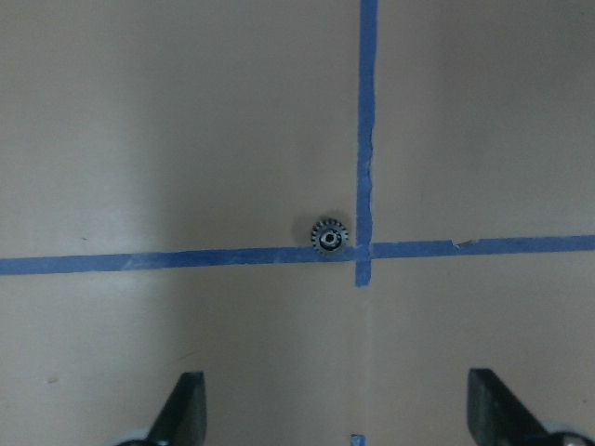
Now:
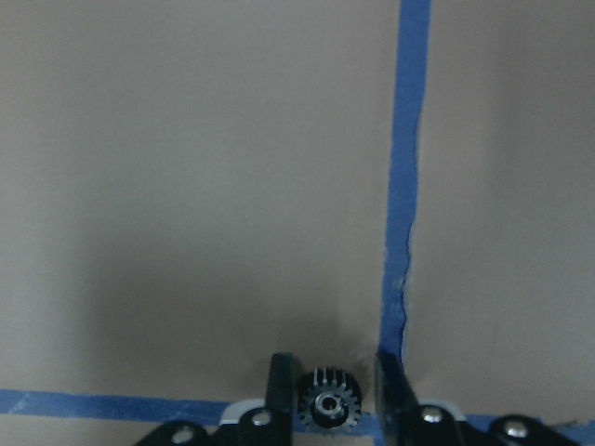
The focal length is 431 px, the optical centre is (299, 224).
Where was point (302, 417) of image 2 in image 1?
[314, 245]
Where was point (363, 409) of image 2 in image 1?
[349, 243]
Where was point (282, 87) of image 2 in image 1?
[290, 46]
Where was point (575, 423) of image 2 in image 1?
[470, 241]
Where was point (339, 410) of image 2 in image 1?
[336, 241]
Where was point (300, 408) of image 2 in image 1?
[312, 240]
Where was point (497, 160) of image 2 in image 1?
[419, 86]
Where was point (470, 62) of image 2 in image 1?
[400, 28]
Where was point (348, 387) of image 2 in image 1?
[340, 225]
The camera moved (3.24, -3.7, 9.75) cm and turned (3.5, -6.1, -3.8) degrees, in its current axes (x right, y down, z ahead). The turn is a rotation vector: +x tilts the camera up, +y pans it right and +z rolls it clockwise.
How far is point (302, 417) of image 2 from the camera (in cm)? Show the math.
In image 1: (314, 245)
Lens distortion: small
With the camera's turn undone = (314, 245) rotated by (-3.5, 6.1, 3.8) degrees = (358, 274)
Shift in y = 274 - 417 = -143 px
Pixels from centre = 274 - 224 = 50 px
Depth = (focal length * move down - pixels from centre * move ahead) / shift = (431 * (-3.7) - 50 * 9.75) / (-143) = (-1594.7 - 487.5) / (-143) = -2082.2 / (-143) = 14.6 cm
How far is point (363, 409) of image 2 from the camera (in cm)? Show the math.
In image 1: (349, 243)
Lens distortion: small
With the camera's turn undone = (349, 243) rotated by (-3.5, 6.1, 3.8) degrees = (394, 275)
Shift in y = 275 - 409 = -134 px
Pixels from centre = 275 - 224 = 51 px
Depth = (focal length * move down - pixels from centre * move ahead) / shift = (431 * (-3.7) - 51 * 9.75) / (-134) = (-1594.7 - 497.25) / (-134) = -2091.95 / (-134) = 15.6 cm
